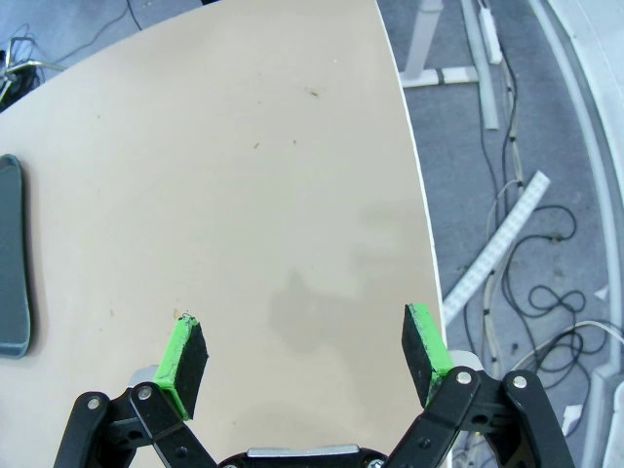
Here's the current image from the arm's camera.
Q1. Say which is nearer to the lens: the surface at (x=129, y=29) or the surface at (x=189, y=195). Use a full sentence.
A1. In the comparison between the surface at (x=129, y=29) and the surface at (x=189, y=195), the closer to the camera is the surface at (x=189, y=195).

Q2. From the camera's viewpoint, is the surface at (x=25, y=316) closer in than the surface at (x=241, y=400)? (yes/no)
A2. no

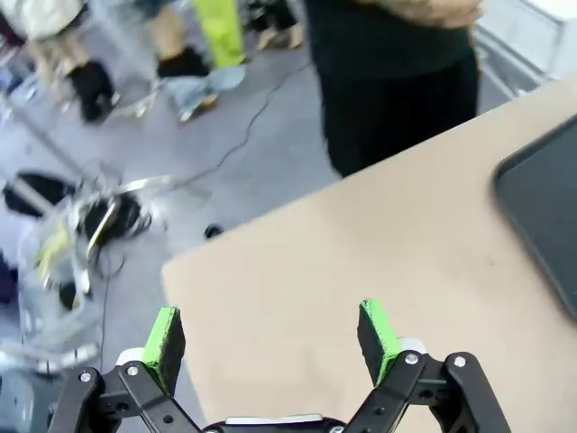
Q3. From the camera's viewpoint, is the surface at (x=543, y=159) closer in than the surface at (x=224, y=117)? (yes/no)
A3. yes

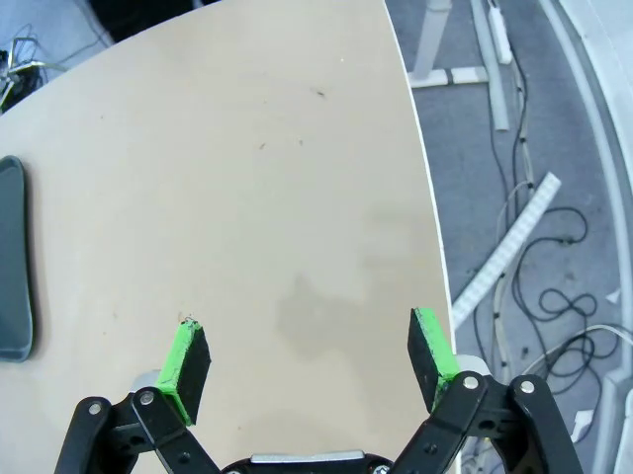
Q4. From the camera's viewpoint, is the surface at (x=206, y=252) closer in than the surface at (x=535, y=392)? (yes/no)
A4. no

